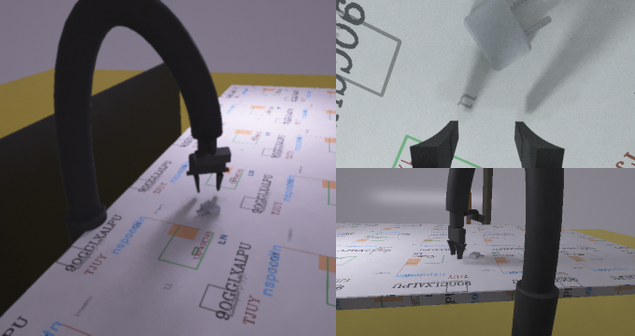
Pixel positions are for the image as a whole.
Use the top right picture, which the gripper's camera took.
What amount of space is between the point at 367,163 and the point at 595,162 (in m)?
0.197

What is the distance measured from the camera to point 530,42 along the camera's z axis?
0.117 meters

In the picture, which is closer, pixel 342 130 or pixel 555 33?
pixel 555 33

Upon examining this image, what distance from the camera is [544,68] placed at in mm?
122

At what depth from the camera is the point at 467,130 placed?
13.8 centimetres

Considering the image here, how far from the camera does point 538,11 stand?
4.40 inches

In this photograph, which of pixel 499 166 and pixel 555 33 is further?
pixel 499 166

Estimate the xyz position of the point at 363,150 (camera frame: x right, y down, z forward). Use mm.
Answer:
(-107, 58, 146)

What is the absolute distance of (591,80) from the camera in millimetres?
124

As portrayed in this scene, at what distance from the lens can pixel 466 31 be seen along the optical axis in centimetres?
11.6

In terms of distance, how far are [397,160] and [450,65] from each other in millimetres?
99

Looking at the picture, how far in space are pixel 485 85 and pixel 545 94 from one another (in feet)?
0.150

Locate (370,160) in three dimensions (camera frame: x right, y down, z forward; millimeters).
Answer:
(-103, 68, 149)

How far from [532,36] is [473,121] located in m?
0.077

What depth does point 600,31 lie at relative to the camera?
0.114 meters

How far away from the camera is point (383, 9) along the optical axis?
0.114 metres
